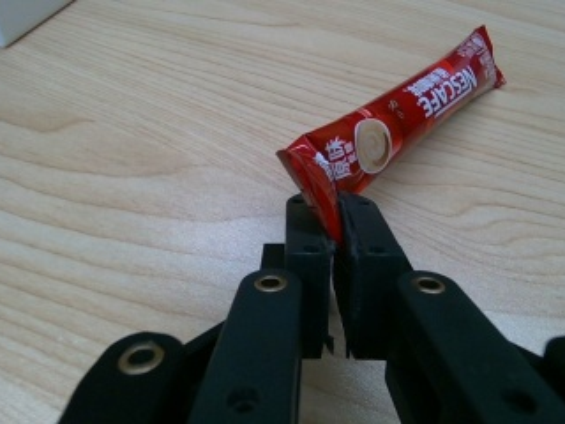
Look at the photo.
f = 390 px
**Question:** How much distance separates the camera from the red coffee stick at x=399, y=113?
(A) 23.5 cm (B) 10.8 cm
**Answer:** B

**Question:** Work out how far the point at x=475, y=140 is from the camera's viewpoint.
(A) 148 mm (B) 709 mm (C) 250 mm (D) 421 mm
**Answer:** A

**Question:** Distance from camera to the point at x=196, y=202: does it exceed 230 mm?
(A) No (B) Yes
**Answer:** A

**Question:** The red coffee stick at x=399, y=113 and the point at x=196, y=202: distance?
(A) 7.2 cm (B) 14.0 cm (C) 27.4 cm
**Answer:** A

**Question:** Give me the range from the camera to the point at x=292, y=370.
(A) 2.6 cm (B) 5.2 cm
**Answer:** B

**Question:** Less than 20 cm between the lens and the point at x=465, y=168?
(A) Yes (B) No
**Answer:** A

